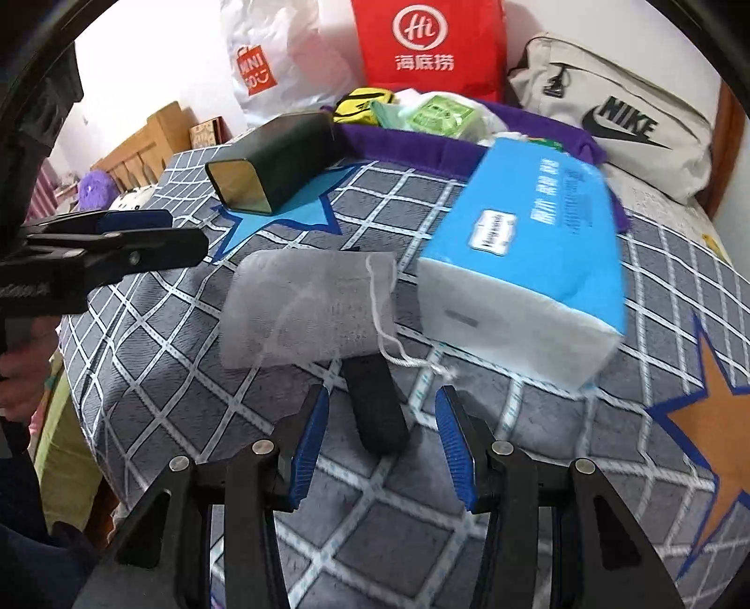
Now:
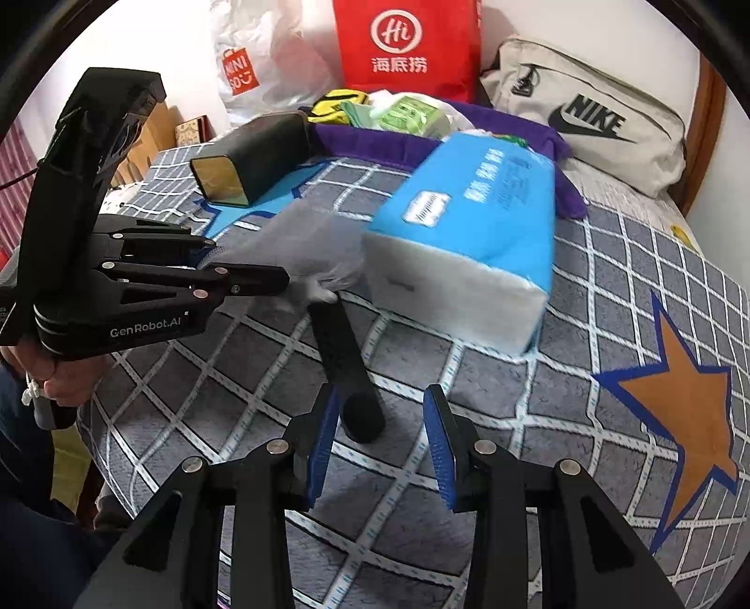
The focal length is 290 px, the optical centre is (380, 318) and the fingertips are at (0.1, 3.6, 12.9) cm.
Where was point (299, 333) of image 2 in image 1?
[338, 366]
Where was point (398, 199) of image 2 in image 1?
[457, 218]
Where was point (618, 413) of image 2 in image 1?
[666, 447]
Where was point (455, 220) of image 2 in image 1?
[525, 247]
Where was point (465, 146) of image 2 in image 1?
[514, 154]
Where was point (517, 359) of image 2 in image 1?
[575, 395]
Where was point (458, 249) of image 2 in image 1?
[534, 285]
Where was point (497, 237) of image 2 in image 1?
[572, 270]
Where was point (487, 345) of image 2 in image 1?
[545, 380]
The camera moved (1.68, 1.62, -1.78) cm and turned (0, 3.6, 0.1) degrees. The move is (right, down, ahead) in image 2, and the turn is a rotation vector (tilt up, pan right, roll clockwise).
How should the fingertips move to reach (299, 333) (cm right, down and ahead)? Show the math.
Match in image 1: (338, 366)
Lens distortion: small
Without the rotation = (338, 366) rotated by (0, -3.6, -0.1) degrees = (319, 367)
Shift in y = 367 - 333 = 34 px
Pixels from centre = 367 - 318 = 49 px
Depth = (focal length * move down - pixels from centre * move ahead) / shift = (290 * 1.62 - 49 * (-1.78)) / 34 = (469.8 - (-87.22)) / 34 = 557.02 / 34 = 16.4 cm
Right of the camera ≈ -4.8 cm
Down from the camera ≈ 0.8 cm
From the fingertips = (right, down, depth) - fingertips = (-4.8, 0.8, 16.4) - (0.1, 3.6, 12.9) = (-4.9, -2.8, 3.5) cm
Between the fingers? no
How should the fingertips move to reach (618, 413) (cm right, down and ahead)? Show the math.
Match in image 1: (666, 447)
Lens distortion: too large to triangulate
Depth by eye ≈ 11.0 cm
Right of the camera ≈ 12.8 cm
Down from the camera ≈ 5.1 cm
From the fingertips = (right, down, depth) - fingertips = (12.8, 5.1, 11.0) - (0.1, 3.6, 12.9) = (12.7, 1.5, -1.9) cm
Between the fingers? no
